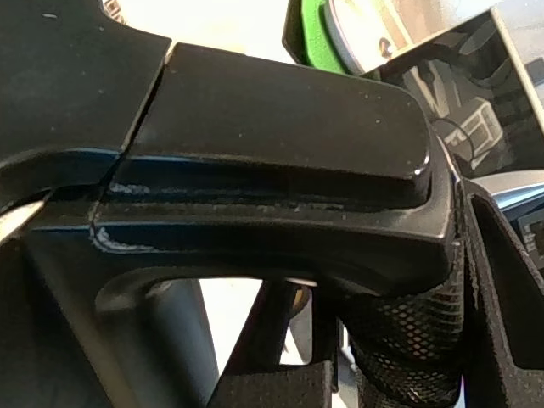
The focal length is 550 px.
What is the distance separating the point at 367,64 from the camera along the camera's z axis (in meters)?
0.91

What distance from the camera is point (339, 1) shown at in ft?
3.08

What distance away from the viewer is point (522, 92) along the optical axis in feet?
1.89

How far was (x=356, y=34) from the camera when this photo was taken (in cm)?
93.3

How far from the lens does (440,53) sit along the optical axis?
0.76 m

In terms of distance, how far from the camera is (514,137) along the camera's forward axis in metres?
0.55

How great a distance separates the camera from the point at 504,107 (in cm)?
58.6
